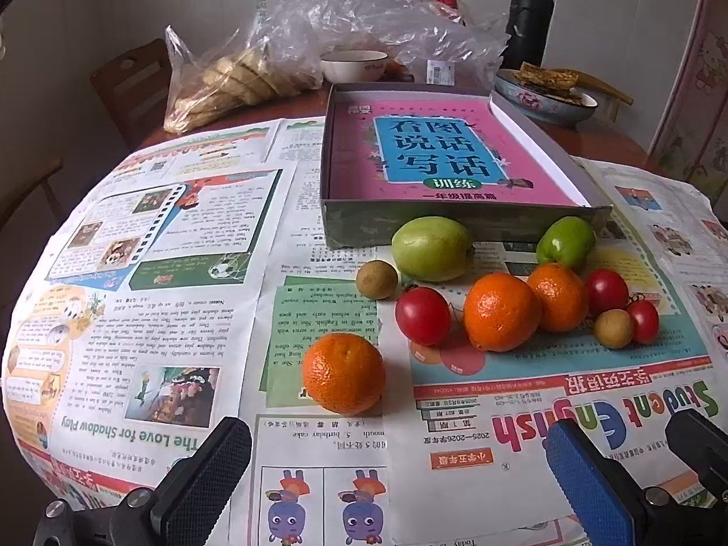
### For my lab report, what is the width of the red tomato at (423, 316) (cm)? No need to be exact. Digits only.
3

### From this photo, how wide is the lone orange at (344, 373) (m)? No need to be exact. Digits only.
0.04

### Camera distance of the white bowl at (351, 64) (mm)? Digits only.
433

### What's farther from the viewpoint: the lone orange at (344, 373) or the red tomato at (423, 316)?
red tomato

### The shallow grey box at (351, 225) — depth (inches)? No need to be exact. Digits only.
9

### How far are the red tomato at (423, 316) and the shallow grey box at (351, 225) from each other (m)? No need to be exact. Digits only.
0.09

